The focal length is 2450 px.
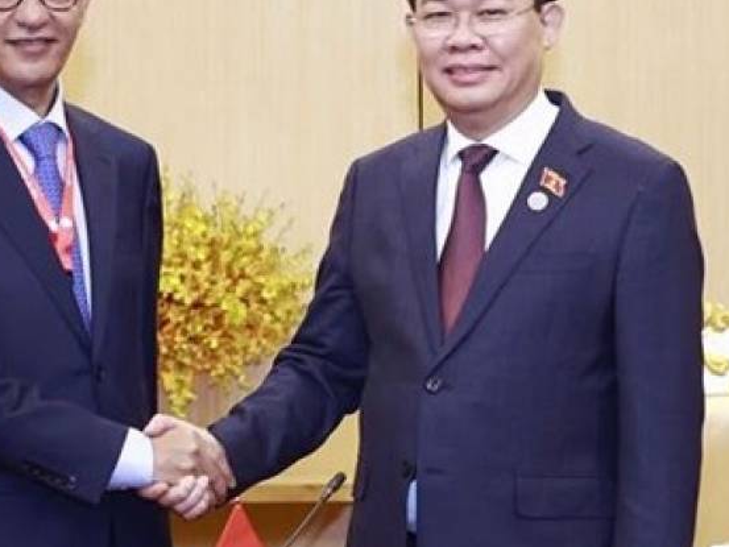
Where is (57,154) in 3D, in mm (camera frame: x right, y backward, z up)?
(-408, -3239, 158)

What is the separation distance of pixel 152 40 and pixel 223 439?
2151 mm

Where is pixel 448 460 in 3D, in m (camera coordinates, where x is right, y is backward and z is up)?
(0.10, -3.02, -0.23)

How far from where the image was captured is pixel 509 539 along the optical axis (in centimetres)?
301

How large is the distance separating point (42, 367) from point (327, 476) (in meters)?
2.04

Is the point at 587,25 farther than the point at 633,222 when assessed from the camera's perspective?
Yes

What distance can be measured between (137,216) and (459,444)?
1.88 feet

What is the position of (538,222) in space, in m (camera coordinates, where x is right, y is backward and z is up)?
(0.22, -3.07, 0.06)

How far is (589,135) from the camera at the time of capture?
10.3 feet

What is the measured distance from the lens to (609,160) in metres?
3.11

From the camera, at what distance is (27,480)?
123 inches

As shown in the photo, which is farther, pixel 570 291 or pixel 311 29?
pixel 311 29

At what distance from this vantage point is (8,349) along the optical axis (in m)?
3.12

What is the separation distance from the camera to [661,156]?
314 cm

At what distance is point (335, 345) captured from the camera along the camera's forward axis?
3.35 m

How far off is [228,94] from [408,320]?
2.40 meters

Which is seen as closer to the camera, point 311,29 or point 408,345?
point 408,345

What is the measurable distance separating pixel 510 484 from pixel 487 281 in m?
0.25

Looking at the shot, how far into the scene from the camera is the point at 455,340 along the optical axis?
120 inches

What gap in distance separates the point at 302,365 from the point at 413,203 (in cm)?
34

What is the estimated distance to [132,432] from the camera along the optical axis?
3149 millimetres
